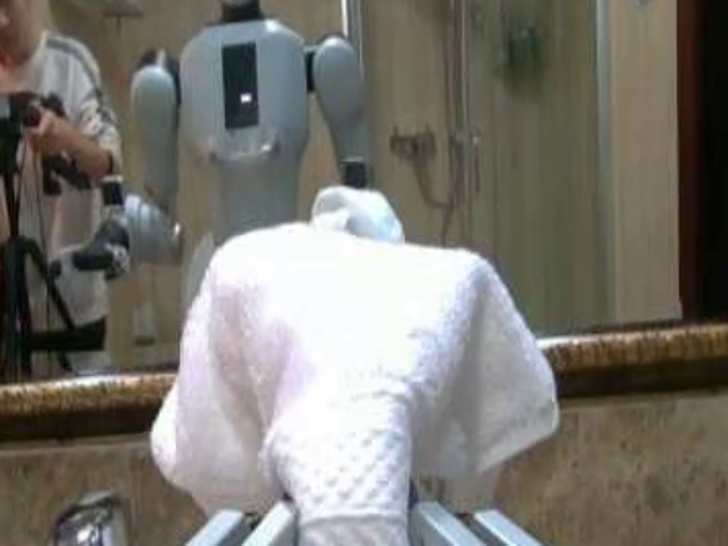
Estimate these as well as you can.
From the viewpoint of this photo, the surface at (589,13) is 240.1 centimeters away.
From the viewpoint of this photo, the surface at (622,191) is 219.3 centimeters away.
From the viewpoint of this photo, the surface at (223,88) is 135.7 centimeters away.
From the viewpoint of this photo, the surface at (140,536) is 62.5 centimeters away.
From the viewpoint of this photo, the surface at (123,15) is 262.1 centimeters away.
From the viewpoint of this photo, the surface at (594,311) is 242.6 centimeters away.
